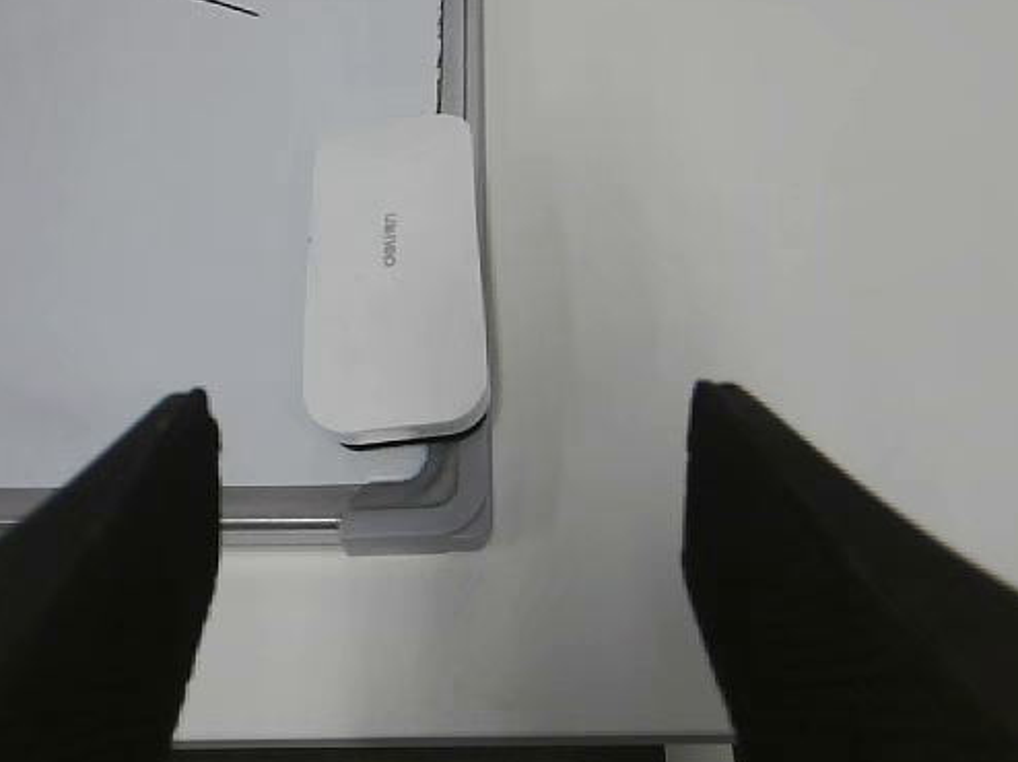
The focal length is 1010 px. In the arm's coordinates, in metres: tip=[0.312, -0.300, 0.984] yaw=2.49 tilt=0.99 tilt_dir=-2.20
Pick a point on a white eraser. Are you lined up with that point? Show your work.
White eraser: pixel (396, 369)
Going straight down, the gripper lands at: (464, 714)
Offset right in the image ≈ -0.018 m
Offset up in the image ≈ 0.094 m
Image right, in the arm's axes = (cos(yaw), sin(yaw)) = (cos(2.49), sin(2.49)) = (-0.795, 0.606)
Image up, in the arm's axes = (-sin(yaw), cos(yaw)) = (-0.606, -0.795)
Move = offset right · image right + offset up · image up = -0.018 · (-0.795, 0.606) + 0.094 · (-0.606, -0.795) = (-0.043, -0.086) m
New position = tip + move = (0.312, -0.300) + (-0.043, -0.086) = (0.269, -0.386) m
Distance to move = √((-0.043)² + (-0.086)²) = 0.096 m
Lined up (within 0.02 m)? 0.096 ≥ 0.02, so no
